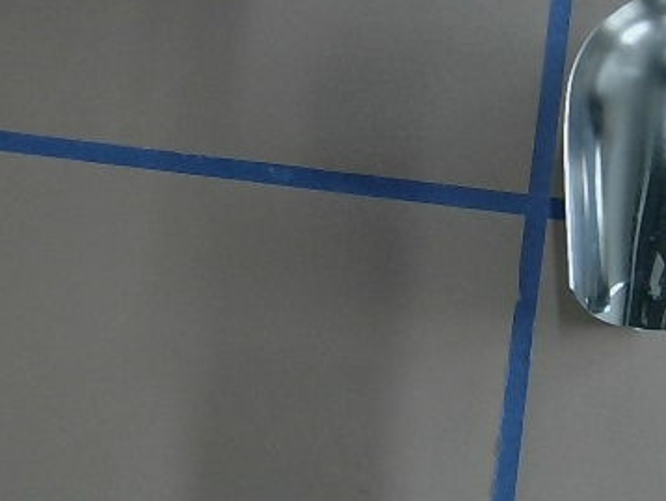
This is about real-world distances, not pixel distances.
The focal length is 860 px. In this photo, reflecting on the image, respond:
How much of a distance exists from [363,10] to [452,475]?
0.22m

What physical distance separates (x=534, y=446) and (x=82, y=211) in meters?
0.24

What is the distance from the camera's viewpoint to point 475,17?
40.4cm

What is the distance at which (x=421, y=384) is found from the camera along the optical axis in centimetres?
39.8

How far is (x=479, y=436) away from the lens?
393mm

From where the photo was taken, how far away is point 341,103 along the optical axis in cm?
41.0

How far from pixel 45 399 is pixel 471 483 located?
204mm

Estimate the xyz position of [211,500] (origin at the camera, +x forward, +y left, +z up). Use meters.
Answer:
(0.408, 0.056, -0.115)

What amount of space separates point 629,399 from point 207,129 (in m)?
0.23

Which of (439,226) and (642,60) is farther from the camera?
(439,226)

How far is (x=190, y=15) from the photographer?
1.387 ft

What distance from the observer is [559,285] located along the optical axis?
392 mm

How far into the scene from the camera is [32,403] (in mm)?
422

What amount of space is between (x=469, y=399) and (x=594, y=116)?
5.47 inches

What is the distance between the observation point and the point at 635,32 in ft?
1.15

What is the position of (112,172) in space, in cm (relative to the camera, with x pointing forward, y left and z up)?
(42.4, 10.7, 3.8)

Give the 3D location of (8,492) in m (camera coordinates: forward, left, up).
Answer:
(0.421, 0.152, -0.113)

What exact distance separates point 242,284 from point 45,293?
0.10 m

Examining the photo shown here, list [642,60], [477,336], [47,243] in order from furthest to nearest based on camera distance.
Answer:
1. [47,243]
2. [477,336]
3. [642,60]

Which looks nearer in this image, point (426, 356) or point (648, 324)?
point (648, 324)

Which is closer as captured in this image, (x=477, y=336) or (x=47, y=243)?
(x=477, y=336)

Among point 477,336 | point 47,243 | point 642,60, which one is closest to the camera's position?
point 642,60

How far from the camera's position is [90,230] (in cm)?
42.3
